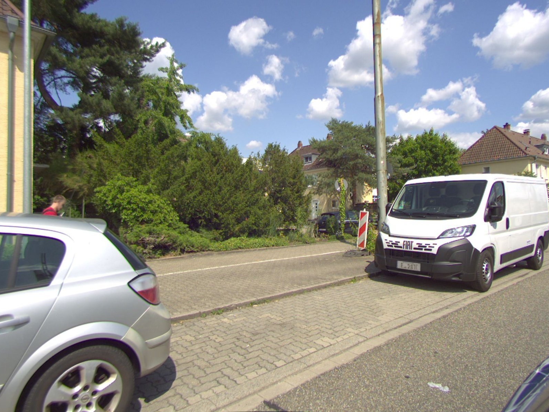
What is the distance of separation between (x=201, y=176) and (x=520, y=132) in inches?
1668

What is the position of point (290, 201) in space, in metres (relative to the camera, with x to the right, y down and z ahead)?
(0.72, -0.22, 15.17)

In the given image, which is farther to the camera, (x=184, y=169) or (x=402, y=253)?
(x=184, y=169)

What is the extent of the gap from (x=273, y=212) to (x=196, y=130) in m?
5.93

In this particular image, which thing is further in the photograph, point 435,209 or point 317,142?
point 317,142

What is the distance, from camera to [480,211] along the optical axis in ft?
20.3

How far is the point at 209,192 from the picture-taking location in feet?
40.9

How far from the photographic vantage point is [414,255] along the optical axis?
6.21 m

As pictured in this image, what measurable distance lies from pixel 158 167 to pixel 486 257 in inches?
364

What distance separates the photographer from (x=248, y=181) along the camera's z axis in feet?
49.0

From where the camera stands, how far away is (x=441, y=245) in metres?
5.96

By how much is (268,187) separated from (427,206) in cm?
806

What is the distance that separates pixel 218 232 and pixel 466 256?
906 centimetres

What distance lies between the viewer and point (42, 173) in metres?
11.7

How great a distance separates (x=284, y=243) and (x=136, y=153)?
18.9ft

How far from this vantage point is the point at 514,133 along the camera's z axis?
38181mm

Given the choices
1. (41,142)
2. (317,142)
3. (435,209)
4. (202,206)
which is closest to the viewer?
(435,209)

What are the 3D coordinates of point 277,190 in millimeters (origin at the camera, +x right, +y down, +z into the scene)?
(101, -668, 15053)

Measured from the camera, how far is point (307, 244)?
12800 mm

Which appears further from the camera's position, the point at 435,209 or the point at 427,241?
the point at 435,209

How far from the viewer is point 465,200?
7668 mm

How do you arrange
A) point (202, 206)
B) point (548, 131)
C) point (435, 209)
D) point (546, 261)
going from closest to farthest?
1. point (435, 209)
2. point (546, 261)
3. point (202, 206)
4. point (548, 131)

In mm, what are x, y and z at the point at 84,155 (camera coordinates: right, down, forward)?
(-7112, -1810, 12666)
